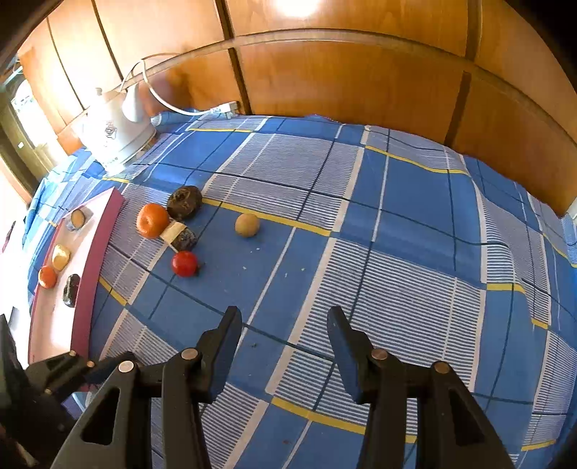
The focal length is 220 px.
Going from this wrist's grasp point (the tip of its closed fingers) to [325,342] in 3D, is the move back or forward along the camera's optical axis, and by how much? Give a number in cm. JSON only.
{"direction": "forward", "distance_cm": 3.3}

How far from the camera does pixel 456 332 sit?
14.4cm

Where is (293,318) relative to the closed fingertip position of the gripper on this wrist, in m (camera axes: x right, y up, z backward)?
(0.006, -0.018, -0.047)

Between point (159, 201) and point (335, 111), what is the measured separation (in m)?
0.321

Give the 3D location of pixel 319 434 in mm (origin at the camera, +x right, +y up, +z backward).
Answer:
(27, -136, -123)

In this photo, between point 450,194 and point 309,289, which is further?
point 450,194

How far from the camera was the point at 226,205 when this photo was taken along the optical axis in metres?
0.248

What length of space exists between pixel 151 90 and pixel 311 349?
1.616 ft

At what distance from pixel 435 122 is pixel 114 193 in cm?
52.5

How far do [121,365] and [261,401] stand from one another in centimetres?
11.8

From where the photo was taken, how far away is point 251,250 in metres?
0.214

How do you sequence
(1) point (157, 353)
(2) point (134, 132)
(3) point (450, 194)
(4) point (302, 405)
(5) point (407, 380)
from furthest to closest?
(2) point (134, 132) > (3) point (450, 194) > (1) point (157, 353) > (4) point (302, 405) > (5) point (407, 380)

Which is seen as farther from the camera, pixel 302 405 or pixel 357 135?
pixel 357 135

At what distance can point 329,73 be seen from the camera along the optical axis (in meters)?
0.265

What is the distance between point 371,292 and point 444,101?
1.056 feet

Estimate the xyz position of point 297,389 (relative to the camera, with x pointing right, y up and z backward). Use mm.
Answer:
(10, -104, -145)

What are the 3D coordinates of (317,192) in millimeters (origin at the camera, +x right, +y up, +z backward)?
(37, 66, -239)

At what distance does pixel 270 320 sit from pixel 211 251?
3.72 inches

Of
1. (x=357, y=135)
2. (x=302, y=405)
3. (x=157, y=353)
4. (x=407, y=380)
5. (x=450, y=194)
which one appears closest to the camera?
(x=407, y=380)

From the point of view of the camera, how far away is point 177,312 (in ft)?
0.617

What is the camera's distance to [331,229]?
0.213 metres

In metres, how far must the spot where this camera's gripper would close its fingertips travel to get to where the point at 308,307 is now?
0.054

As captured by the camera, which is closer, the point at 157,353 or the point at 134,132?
the point at 157,353

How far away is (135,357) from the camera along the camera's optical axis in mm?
164

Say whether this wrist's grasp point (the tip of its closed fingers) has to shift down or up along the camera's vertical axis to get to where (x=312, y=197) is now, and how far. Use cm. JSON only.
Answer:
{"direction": "up", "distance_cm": 9.6}

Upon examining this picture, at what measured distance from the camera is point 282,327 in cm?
17.3

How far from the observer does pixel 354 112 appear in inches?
12.22
